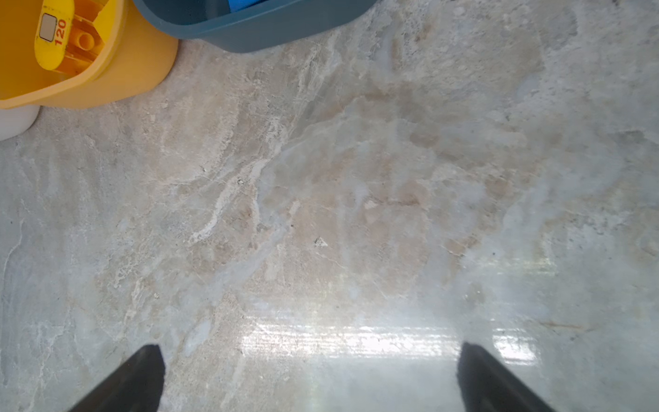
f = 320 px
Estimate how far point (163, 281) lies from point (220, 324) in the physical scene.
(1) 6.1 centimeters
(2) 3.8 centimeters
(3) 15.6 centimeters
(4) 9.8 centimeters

(1)

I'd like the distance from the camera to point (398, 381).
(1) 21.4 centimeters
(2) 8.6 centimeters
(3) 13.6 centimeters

(1)

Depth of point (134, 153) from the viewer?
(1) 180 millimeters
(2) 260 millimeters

(2)

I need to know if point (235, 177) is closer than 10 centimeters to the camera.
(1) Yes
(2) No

(2)

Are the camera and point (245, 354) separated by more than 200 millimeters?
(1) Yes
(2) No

(1)

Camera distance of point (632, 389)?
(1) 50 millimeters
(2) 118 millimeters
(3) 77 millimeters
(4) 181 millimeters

(4)

